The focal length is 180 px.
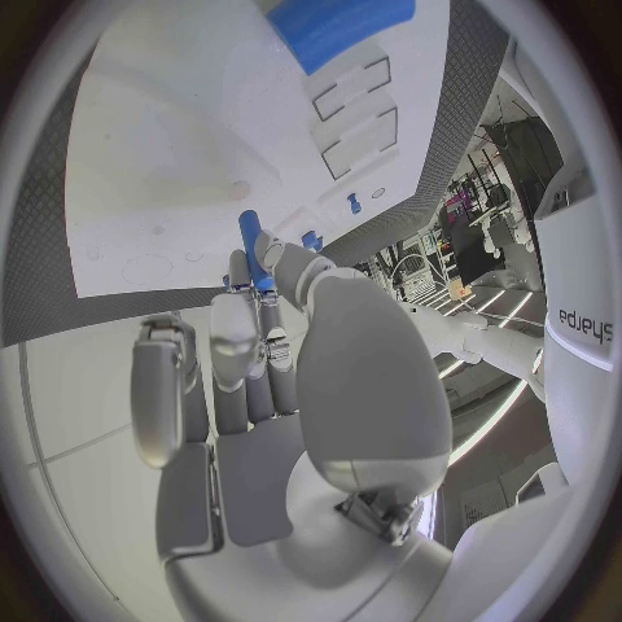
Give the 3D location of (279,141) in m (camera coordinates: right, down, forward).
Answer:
(-0.020, -0.103, 0.110)

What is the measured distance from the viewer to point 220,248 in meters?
0.210

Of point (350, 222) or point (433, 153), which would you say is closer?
point (433, 153)

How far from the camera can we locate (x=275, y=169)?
133 mm

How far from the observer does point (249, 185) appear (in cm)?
13.8

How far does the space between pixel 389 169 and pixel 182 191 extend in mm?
225

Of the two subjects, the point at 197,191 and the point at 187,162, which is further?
the point at 197,191

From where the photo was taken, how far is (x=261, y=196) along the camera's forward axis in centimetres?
15.7

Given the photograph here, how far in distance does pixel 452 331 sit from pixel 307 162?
498 mm

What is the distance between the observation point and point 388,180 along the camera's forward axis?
0.658 ft

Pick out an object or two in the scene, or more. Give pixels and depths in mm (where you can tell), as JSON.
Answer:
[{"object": "board", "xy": [180, 144], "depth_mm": 75}, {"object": "peg", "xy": [249, 248]}]

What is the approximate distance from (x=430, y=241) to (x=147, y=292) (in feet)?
12.916

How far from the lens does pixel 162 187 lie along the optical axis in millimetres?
93

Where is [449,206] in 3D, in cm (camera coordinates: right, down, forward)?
(168.4, -96.9, 149.8)

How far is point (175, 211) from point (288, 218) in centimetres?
13.2

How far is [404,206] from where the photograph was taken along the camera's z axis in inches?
12.67

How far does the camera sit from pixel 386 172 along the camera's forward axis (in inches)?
7.23

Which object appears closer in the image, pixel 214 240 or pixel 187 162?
pixel 187 162
